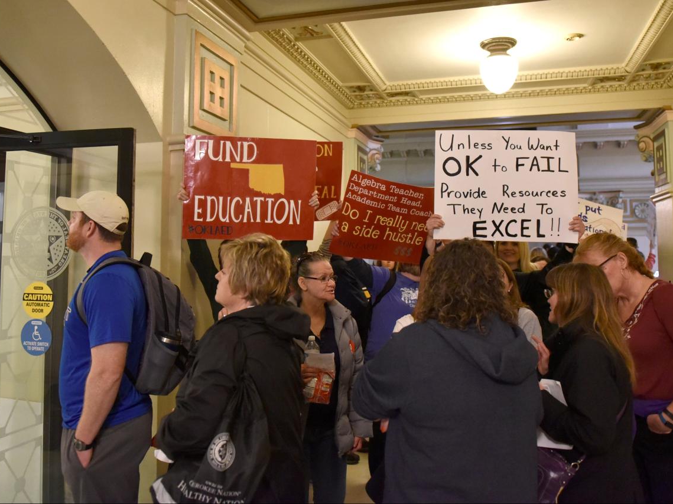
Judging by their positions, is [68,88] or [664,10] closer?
[68,88]

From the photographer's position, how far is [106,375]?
1.96 meters

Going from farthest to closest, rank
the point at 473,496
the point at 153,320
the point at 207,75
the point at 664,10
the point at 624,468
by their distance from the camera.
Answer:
the point at 664,10 → the point at 207,75 → the point at 153,320 → the point at 624,468 → the point at 473,496

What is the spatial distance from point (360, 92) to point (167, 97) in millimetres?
3236

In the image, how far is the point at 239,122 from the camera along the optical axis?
14.0 feet

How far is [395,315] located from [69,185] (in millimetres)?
1849

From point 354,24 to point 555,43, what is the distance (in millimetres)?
1773

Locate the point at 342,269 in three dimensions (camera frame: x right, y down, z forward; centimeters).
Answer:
(3, 10, 327)

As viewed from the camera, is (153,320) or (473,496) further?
(153,320)

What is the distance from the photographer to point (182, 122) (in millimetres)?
3490

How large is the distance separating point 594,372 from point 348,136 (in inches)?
211

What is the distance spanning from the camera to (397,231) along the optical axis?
11.2 feet

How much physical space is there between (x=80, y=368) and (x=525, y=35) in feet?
14.3

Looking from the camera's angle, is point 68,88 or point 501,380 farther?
point 68,88

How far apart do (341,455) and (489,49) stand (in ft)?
12.6

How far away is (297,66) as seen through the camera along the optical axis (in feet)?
17.3

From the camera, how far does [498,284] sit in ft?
5.35

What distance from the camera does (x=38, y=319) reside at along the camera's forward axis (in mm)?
3169

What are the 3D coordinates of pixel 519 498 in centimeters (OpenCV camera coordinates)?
(47, 63, 153)

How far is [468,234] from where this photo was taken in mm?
3014

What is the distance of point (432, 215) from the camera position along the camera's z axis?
319 cm

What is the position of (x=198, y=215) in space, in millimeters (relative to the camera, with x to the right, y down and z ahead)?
(-715, -188, 3099)

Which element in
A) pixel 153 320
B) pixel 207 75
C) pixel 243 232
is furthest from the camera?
pixel 207 75
